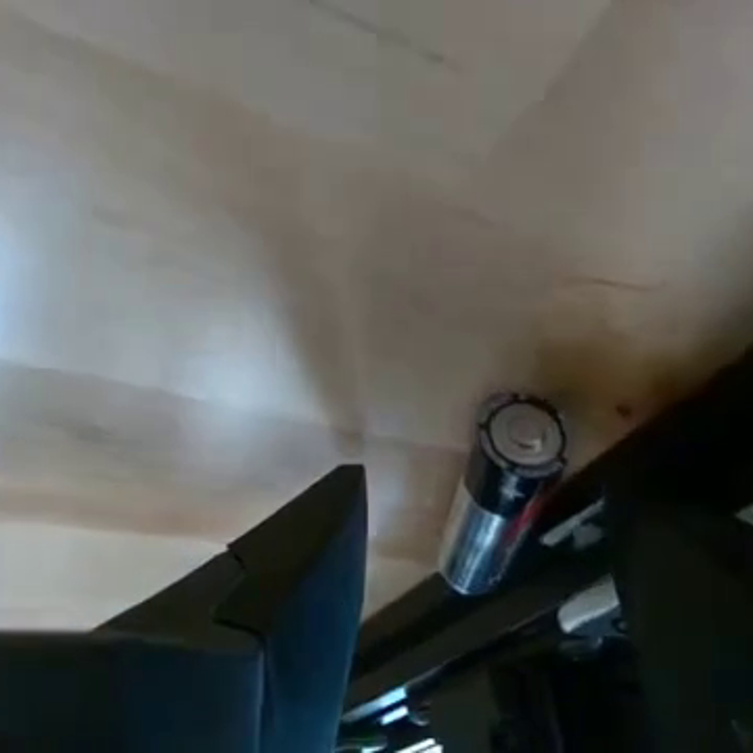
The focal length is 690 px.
the silver battery physical width = 1.3cm
